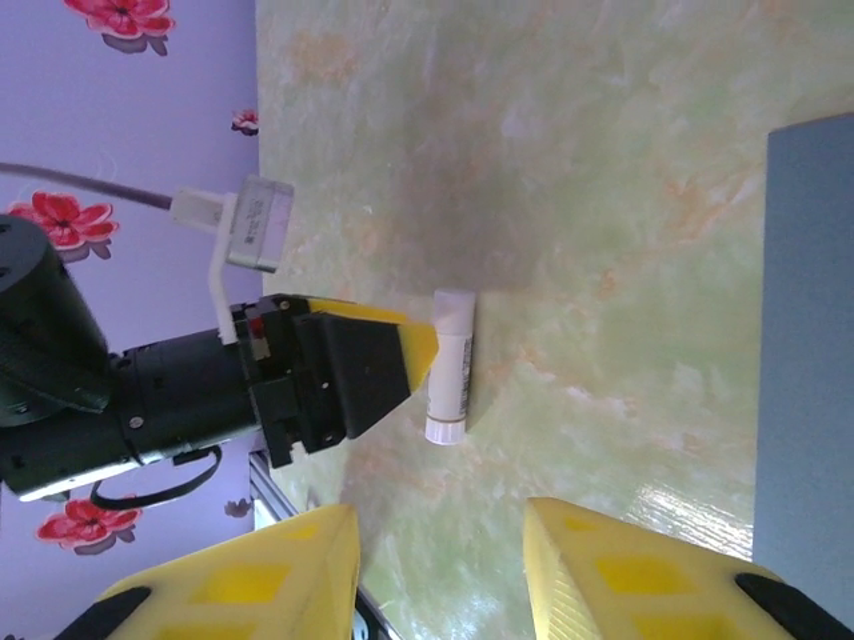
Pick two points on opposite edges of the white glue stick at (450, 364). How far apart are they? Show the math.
Physical size: about 10.0 cm
Edges: (445, 444), (455, 290)
Size in the image = sqrt((455 - 445)^2 + (444 - 290)^2) = 154 px
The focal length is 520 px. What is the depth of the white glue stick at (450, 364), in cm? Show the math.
Distance = focal length * physical size / size in the image = 520 * 10.0 / 154 = 33.8 cm
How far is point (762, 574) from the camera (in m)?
0.064
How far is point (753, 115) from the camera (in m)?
0.185
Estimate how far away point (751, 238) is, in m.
0.188
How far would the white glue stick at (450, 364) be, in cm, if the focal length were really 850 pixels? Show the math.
Distance = focal length * physical size / size in the image = 850 * 10.0 / 154 = 55.2 cm
